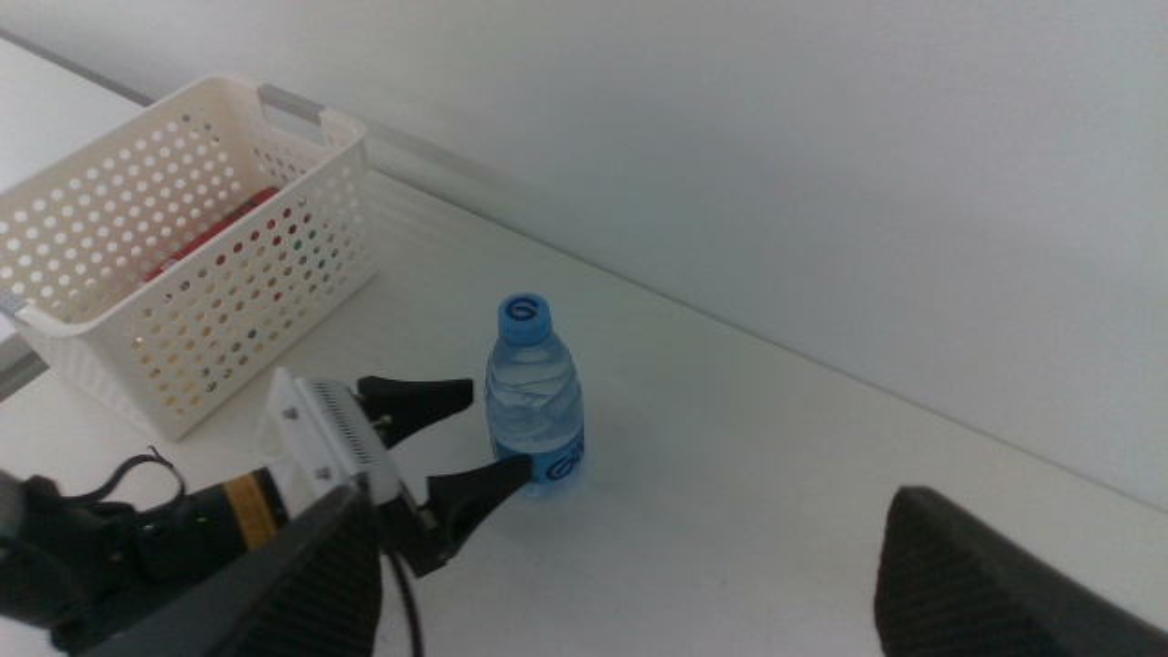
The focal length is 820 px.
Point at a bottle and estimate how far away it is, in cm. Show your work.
Location: (533, 395)
Endpoints: (486, 401), (579, 387)
Size in pixels = sqrt((579 - 486)^2 + (401 - 387)^2) = 94 px
Actual size: about 6.0 cm
Depth = focal length * actual size / size in pixels = 820 * 6.0 / 94 = 52.3 cm
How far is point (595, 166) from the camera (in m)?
0.683
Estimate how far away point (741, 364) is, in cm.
67.9
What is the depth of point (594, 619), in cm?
52.4
